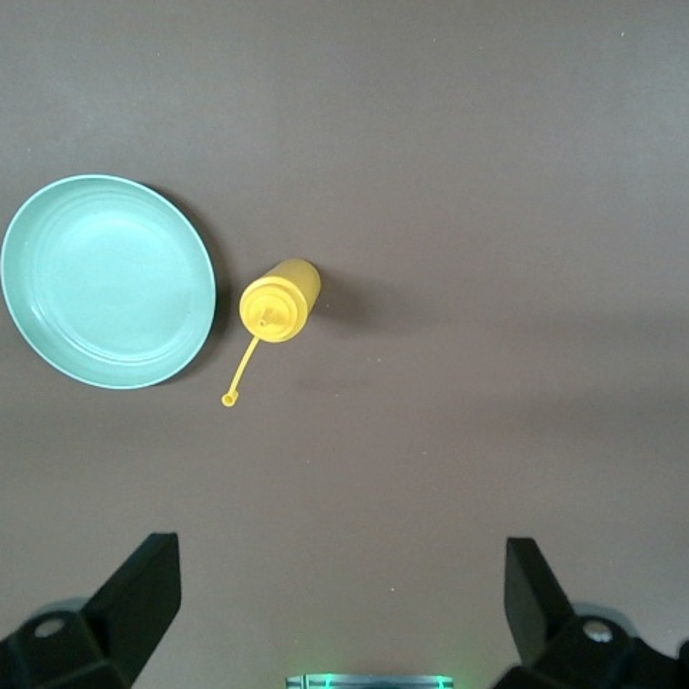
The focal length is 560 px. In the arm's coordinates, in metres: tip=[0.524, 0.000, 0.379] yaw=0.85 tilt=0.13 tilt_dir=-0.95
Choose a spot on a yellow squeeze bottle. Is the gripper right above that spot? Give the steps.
Yellow squeeze bottle: pixel (276, 302)
Where the gripper would land: (379, 314)
Error right in the picture ≈ -0.066 m
Error up in the picture ≈ 0.038 m
Picture right, in the arm's axes = (cos(yaw), sin(yaw)) = (cos(0.85), sin(0.85)) = (0.660, 0.751)
Picture up, in the arm's axes = (-sin(yaw), cos(yaw)) = (-0.751, 0.660)
Move = error right × picture right + error up × picture up = -0.066 × (0.660, 0.751) + 0.038 × (-0.751, 0.660) = (-0.072, -0.024) m
New position = tip + move = (0.524, 0.000) + (-0.072, -0.024) = (0.452, -0.024) m
Distance to move = √((-0.072)² + (-0.024)²) = 0.076 m
Lined up (within 0.02 m)? 0.076 ≥ 0.02, so no
